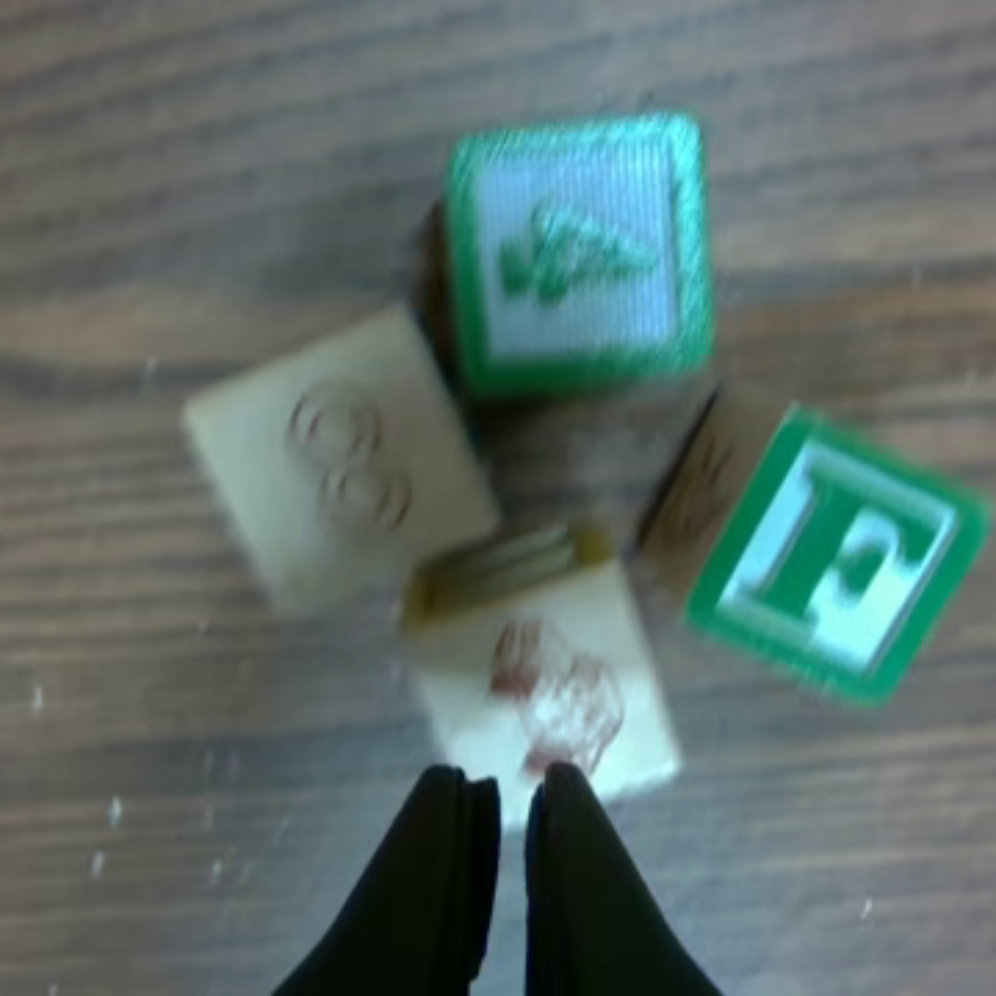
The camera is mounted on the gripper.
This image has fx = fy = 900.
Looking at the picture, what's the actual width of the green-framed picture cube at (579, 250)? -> 31 mm
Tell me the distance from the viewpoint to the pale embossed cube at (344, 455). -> 108 mm
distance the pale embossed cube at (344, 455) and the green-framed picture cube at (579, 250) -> 37 mm
